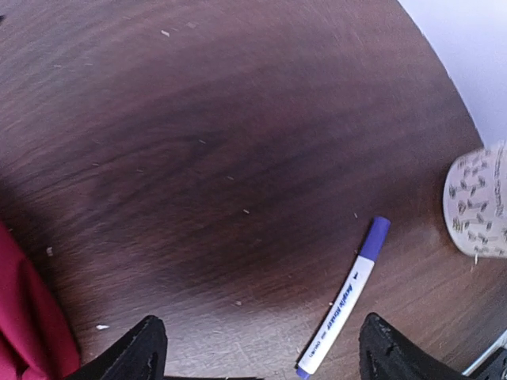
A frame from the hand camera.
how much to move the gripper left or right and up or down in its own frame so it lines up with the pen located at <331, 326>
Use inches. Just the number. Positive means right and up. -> [1.8, -2.3]
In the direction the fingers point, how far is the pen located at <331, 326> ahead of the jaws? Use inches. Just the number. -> 1.7
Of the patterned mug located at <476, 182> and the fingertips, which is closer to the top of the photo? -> the patterned mug located at <476, 182>
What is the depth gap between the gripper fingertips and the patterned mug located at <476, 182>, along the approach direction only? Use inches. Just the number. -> 2.8
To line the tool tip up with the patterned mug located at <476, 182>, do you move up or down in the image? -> up
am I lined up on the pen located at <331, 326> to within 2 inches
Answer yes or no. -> no
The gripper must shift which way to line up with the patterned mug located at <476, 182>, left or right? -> right
